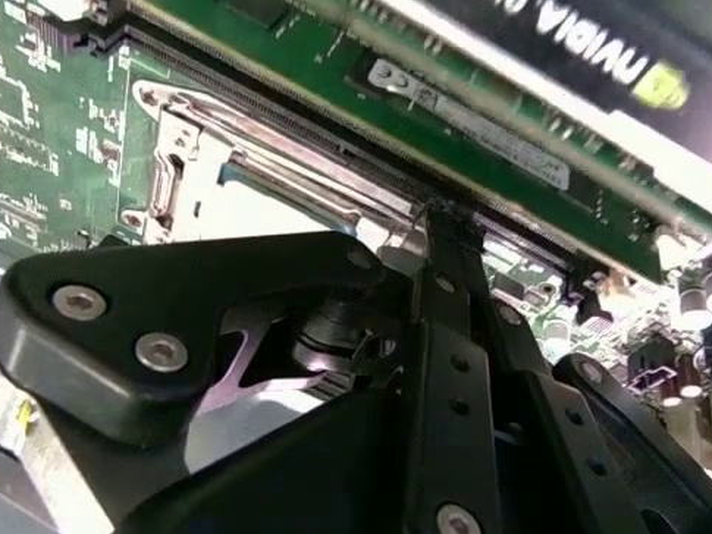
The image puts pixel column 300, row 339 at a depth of 108 mm.
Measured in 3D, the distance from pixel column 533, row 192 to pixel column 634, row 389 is 93 mm.
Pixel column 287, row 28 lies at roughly 117 mm from the camera.
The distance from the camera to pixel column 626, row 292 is 140 mm.
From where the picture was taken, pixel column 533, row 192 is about 117 mm away.
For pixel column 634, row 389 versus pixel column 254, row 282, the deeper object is pixel column 634, row 389.
